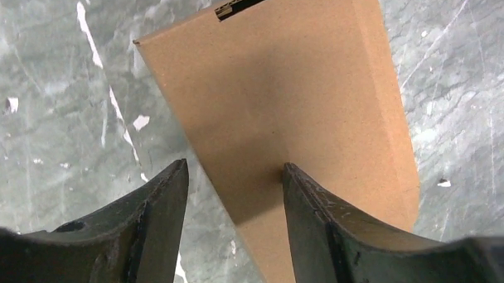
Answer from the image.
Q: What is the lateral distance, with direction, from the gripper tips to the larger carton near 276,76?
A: right by 1.5 cm
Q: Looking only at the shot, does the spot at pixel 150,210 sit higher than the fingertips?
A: no
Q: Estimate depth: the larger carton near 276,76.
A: 13.5 cm
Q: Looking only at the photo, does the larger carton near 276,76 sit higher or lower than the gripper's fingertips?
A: higher
